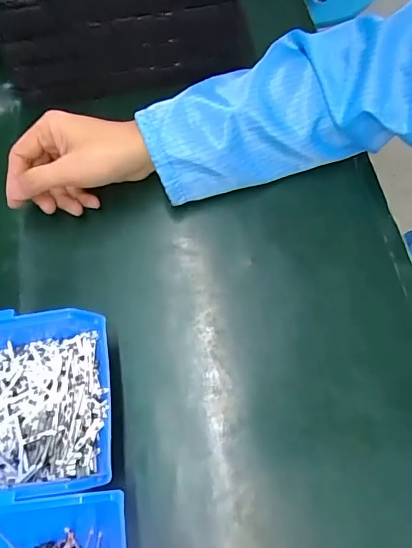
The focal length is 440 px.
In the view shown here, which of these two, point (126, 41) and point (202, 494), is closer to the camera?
point (202, 494)

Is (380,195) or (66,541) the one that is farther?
(380,195)

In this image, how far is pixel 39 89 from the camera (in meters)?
0.473

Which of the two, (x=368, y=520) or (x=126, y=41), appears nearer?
(x=368, y=520)

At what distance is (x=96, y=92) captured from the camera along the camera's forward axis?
18.96 inches

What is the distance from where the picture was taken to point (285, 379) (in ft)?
1.210

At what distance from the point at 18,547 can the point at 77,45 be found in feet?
1.429

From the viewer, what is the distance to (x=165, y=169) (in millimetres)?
389

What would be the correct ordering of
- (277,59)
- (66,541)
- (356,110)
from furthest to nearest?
1. (277,59)
2. (356,110)
3. (66,541)

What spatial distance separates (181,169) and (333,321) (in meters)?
0.190

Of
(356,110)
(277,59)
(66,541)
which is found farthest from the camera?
(277,59)

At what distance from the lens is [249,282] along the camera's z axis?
398 mm

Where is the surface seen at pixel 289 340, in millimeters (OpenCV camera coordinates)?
(73, 57, 381)

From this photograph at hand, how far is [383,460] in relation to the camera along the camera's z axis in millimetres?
340

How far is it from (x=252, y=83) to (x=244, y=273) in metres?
0.170

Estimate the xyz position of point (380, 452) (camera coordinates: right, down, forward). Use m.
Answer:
(0.135, 0.138, 0.341)

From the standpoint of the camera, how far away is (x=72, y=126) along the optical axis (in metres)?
0.386

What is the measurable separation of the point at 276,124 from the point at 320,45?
83 millimetres

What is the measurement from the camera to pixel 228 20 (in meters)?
0.431

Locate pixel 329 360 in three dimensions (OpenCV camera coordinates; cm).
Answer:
(10.4, 7.2, 37.1)

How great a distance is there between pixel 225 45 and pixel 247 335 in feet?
0.998

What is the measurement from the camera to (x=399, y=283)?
38.6 cm

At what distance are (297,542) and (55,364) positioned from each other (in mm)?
225
